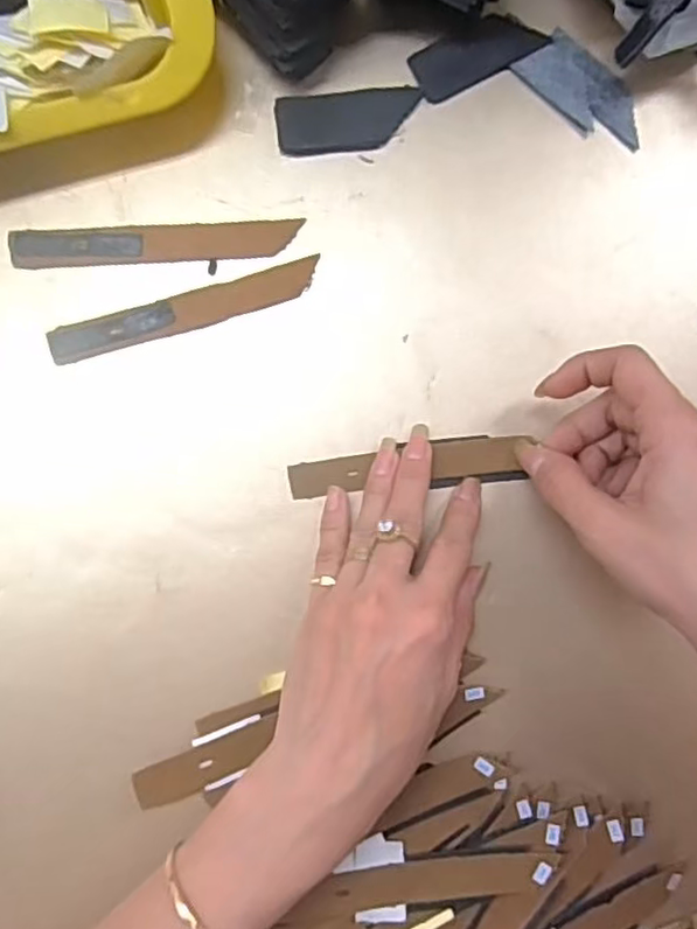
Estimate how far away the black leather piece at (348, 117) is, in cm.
34.1
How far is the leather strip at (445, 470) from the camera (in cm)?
33.7
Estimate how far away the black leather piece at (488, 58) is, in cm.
35.1
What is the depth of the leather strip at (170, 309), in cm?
32.9
